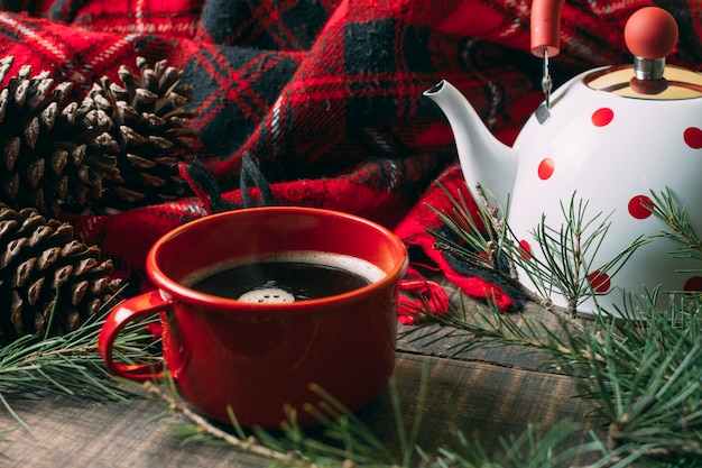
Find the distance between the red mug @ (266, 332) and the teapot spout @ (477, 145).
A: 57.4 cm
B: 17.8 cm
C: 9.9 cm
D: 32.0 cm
B
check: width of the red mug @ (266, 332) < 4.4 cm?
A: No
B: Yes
A
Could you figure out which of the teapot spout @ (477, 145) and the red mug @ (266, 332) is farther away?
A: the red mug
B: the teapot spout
B
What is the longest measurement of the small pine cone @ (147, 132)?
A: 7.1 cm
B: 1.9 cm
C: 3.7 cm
A
